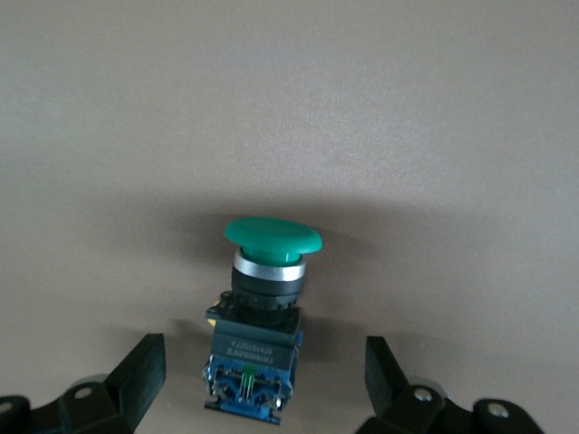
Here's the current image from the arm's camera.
(1) What is the direct line distance between the surface at <50, 57> and the button seen at <271, 238>?
Solution: 13.5cm
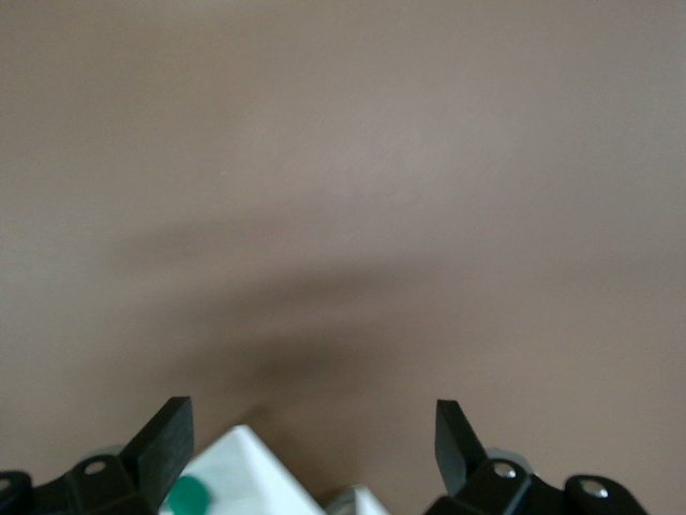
(2) What is the direct line distance between the surface at <120, 407> and the green cap seen at <191, 496>?
Solution: 13.6cm
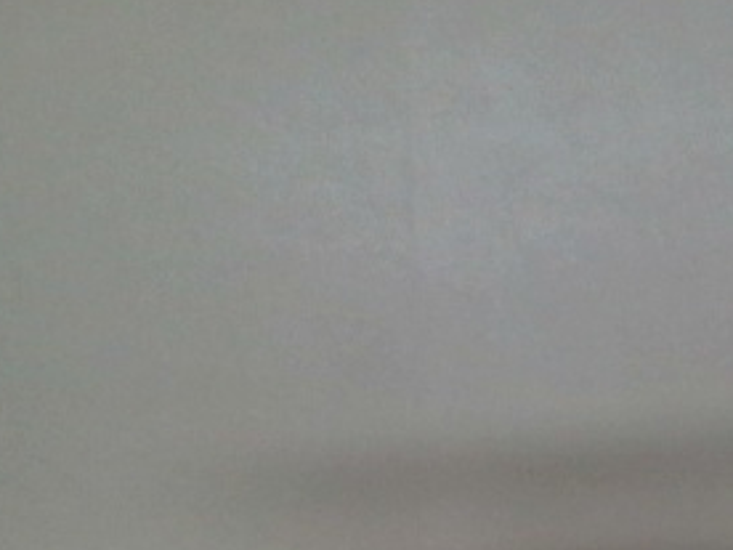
(3) What is the direct line distance between the surface at <381, 524> and the surface at <633, 476>?
Solution: 13.8cm
